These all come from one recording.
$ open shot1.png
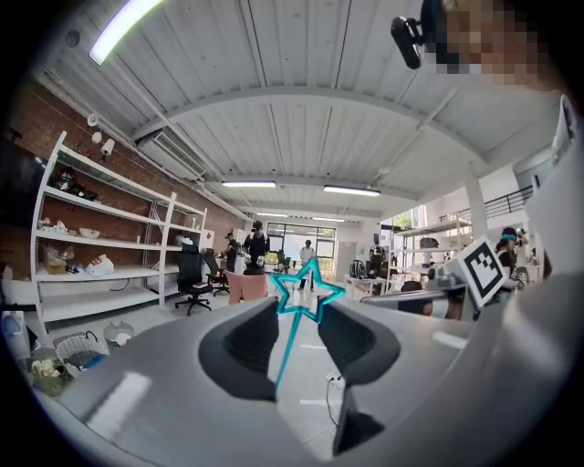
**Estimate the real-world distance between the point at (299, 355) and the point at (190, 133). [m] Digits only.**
3.54

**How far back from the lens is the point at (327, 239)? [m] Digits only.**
5.20

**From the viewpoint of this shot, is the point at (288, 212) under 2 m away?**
No

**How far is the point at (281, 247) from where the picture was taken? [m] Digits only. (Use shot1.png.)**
5.18

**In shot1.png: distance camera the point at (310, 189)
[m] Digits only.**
3.46

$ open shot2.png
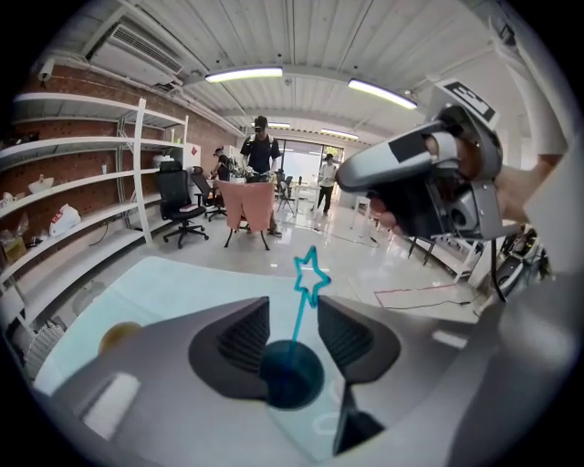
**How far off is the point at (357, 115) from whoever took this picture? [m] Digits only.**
2.69

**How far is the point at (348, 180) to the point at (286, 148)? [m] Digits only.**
5.38

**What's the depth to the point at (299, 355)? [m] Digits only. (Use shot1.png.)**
1.33

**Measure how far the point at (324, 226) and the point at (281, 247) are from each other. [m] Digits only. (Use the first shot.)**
1.83

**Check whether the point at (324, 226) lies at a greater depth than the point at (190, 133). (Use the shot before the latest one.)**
Yes

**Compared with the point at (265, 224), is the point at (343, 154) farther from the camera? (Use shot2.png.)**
Yes

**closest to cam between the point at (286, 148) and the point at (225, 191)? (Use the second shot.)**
point at (225, 191)

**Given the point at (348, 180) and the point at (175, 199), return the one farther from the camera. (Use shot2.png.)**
point at (175, 199)

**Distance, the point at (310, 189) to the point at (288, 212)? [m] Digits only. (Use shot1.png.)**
1.54

